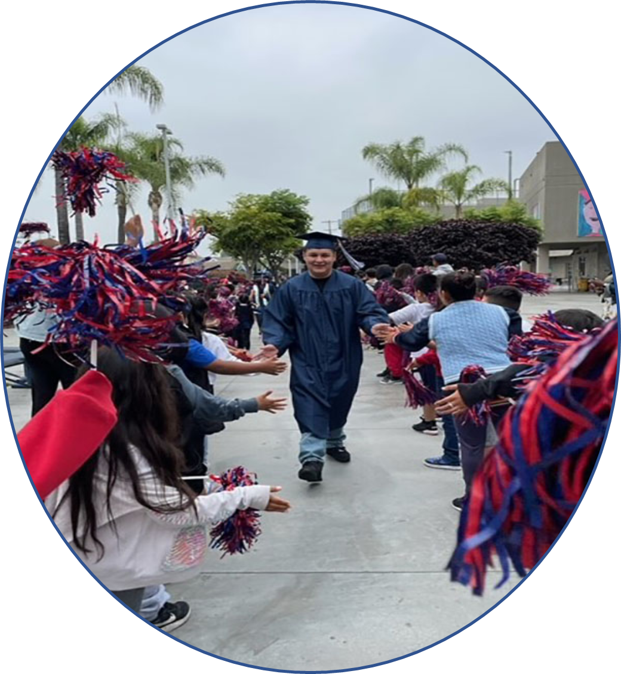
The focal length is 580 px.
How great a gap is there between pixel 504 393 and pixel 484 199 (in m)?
0.60

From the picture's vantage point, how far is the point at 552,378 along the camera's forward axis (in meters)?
1.01

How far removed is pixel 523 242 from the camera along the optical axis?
2.09 metres

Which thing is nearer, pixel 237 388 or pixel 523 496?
pixel 523 496

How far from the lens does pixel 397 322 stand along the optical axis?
9.75 ft

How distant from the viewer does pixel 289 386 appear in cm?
286

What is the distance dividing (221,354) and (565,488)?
152 centimetres

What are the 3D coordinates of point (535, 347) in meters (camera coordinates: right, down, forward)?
(0.51, 0.02, 1.31)

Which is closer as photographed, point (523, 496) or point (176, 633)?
point (523, 496)

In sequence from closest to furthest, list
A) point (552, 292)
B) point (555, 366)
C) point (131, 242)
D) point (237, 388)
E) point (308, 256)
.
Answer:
point (555, 366) < point (131, 242) < point (552, 292) < point (308, 256) < point (237, 388)

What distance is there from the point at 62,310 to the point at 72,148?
1.45ft

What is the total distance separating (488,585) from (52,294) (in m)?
1.13

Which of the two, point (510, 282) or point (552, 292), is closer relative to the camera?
point (552, 292)

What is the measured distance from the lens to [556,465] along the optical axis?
1.07 metres

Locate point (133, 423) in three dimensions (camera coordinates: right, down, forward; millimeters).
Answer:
(-407, 199, 1331)

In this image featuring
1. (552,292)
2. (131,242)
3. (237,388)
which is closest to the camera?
(131,242)

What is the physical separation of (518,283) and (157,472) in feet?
5.24

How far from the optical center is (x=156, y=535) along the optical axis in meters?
1.39

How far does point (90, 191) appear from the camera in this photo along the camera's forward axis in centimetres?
141

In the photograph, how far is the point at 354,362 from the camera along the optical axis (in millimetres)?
2688

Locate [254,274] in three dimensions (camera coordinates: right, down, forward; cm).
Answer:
(-25, -28, 256)

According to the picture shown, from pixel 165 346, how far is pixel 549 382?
83 centimetres

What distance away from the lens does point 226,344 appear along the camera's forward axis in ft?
9.23
